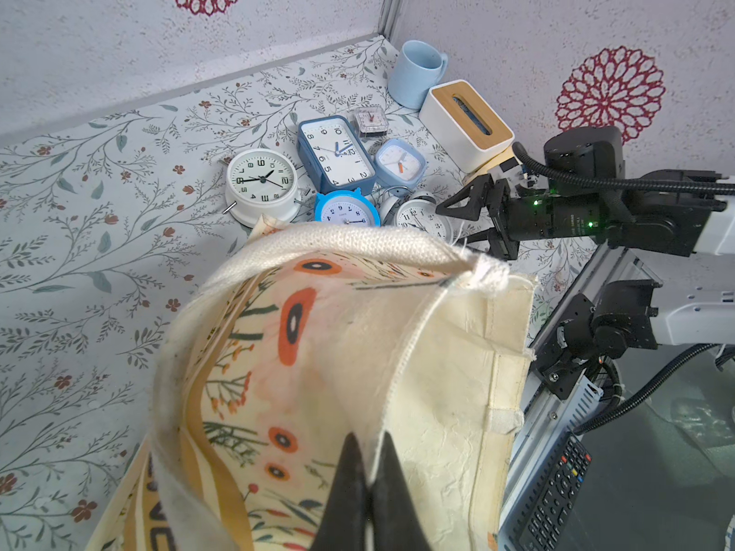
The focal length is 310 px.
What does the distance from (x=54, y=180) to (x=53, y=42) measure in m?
0.17

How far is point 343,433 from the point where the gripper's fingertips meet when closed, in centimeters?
1.0

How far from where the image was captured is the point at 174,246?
0.43 metres

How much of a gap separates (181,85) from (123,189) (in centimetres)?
22.5

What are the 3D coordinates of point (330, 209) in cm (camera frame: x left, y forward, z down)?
(5.8, 47.8, -9.6)

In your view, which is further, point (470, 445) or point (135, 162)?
point (135, 162)

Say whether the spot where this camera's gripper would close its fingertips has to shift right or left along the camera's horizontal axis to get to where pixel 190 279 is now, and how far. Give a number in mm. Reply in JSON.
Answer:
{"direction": "left", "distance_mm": 238}

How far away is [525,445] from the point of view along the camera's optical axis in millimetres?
435

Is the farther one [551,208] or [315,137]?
[315,137]

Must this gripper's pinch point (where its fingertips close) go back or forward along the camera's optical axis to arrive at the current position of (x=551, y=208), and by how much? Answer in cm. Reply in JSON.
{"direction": "forward", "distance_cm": 27.7}

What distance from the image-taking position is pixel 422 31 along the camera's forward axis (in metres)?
0.75

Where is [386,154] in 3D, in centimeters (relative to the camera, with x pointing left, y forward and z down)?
(-3.4, 55.8, -20.6)

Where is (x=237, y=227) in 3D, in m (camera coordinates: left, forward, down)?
(0.194, 0.464, -0.068)

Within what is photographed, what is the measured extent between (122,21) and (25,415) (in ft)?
1.63

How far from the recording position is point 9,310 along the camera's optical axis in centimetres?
35.9

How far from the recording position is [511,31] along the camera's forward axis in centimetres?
62.0

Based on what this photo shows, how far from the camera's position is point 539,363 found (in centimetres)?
48.8

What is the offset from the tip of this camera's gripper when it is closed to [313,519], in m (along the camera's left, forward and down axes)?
(0.020, 0.009, 0.028)

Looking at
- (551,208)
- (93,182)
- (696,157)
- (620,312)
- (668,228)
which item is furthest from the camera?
(696,157)

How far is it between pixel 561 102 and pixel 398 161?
0.37 meters

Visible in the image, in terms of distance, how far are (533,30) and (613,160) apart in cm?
45.4

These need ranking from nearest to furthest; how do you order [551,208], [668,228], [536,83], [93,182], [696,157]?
[668,228], [551,208], [93,182], [696,157], [536,83]

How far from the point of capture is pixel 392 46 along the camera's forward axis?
0.76 metres

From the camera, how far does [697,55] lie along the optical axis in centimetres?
46.2

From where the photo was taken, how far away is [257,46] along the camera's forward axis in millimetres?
614

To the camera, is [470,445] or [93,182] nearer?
[470,445]

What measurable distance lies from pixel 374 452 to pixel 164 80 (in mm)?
675
